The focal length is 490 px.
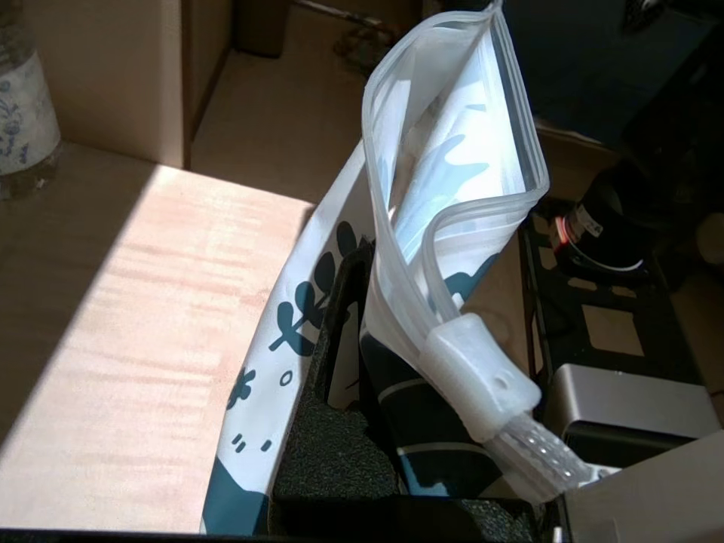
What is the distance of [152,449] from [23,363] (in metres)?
0.08

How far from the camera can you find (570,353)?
452 millimetres

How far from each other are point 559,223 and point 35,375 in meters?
0.49

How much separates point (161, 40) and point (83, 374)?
181mm

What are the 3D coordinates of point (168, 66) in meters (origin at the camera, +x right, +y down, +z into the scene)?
(-0.110, -0.117, 0.275)

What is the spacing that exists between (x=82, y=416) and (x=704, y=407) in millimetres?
490

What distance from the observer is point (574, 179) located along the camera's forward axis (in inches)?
59.60

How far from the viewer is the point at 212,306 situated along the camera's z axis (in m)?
0.28

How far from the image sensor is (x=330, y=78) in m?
1.90

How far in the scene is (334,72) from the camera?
6.353 feet

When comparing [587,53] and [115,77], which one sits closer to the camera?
[115,77]

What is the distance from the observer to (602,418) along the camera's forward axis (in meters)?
0.41

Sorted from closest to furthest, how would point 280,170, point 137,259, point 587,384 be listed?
point 137,259 < point 587,384 < point 280,170

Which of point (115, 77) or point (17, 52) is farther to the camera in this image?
point (115, 77)

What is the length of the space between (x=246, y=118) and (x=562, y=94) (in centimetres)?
97.1

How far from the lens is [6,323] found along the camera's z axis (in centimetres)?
23.5

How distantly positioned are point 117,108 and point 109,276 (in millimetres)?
109

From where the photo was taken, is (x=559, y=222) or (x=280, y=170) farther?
(x=280, y=170)

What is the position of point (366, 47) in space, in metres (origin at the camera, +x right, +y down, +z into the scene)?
(0.019, -0.916, 2.020)

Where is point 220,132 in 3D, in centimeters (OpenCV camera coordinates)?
(-45.6, -44.8, 156.4)

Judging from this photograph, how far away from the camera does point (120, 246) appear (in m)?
0.28

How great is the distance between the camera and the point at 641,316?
505mm

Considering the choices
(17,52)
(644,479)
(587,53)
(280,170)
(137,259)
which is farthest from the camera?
(280,170)
